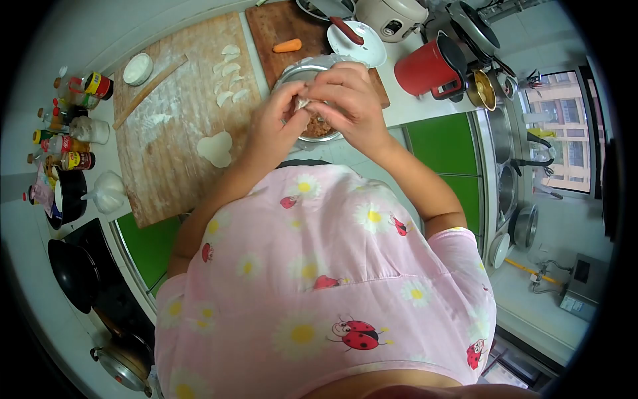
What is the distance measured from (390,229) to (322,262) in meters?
0.10

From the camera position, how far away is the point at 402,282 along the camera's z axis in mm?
179

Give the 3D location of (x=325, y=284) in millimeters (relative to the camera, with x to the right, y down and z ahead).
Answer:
(18, 93, 184)

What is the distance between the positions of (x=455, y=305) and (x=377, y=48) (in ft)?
2.21

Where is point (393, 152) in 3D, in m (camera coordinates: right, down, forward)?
(0.120, -0.052, 0.263)

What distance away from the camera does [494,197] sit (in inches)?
27.85

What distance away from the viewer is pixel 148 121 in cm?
42.1

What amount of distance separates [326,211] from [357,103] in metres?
0.15

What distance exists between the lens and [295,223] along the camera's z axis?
0.902ft

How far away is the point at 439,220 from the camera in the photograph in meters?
0.29

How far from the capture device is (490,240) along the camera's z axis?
2.416 ft

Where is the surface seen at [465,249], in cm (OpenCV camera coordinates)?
(22.2, 8.4, 21.3)

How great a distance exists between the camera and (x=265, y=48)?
18.18 inches

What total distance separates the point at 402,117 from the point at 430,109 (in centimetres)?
13.9

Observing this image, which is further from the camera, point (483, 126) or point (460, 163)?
point (460, 163)

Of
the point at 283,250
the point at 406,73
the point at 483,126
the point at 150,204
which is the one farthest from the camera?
the point at 483,126

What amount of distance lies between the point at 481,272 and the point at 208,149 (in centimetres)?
60.3

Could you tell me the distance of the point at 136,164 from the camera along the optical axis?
1.415 feet

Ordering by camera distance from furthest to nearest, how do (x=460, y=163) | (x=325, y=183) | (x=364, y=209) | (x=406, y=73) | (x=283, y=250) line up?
(x=460, y=163) > (x=406, y=73) > (x=325, y=183) > (x=364, y=209) > (x=283, y=250)

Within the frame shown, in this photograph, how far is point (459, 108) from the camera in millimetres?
640

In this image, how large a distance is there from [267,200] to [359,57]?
0.51 m

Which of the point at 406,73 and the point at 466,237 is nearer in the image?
the point at 466,237
